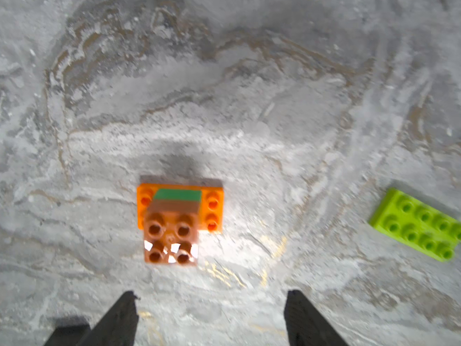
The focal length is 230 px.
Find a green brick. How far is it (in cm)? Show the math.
Pixel: (404, 218)
Opposite edges: (379, 205), (455, 245)
Size in pixels = sqrt((455 - 379)**2 + (245 - 205)**2) = 86 px
Real size ~ 6.6 cm
Depth = focal length * real size / size in pixels = 230 * 6.6 / 86 = 17.7 cm
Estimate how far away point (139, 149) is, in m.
0.172
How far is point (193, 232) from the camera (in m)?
0.132
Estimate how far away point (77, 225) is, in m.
0.185
